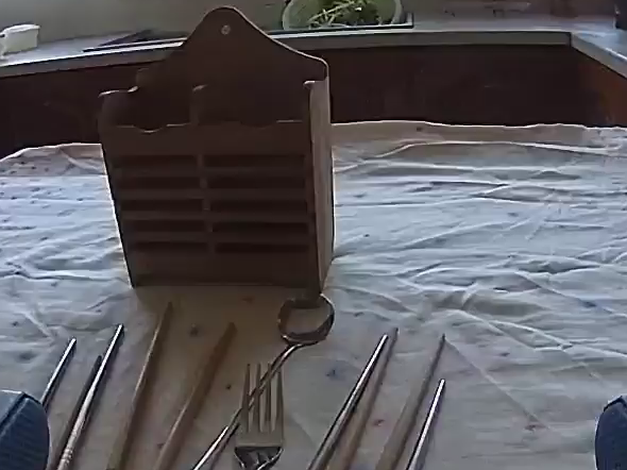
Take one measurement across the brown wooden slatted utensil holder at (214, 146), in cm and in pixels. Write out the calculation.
True span ~ 19.3 cm
Edge pixels: (212, 11), (219, 283)
Span in pixels = sqrt((219 - 212)**2 + (283 - 11)**2) = 272 px
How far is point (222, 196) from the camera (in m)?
0.423
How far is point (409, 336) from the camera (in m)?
0.376
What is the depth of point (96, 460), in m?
0.286
